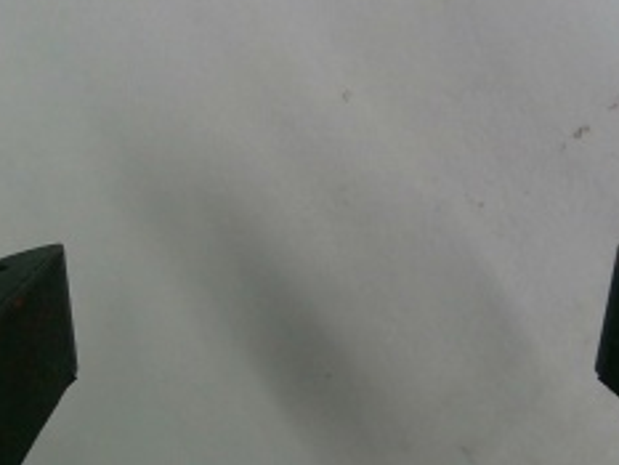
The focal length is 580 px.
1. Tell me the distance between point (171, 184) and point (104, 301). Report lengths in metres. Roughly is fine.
0.04 m
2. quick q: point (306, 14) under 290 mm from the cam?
yep
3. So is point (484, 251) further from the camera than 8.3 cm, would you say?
yep
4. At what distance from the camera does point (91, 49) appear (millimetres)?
151 mm
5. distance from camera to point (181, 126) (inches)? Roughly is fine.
6 in
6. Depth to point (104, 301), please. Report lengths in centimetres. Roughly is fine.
15 cm
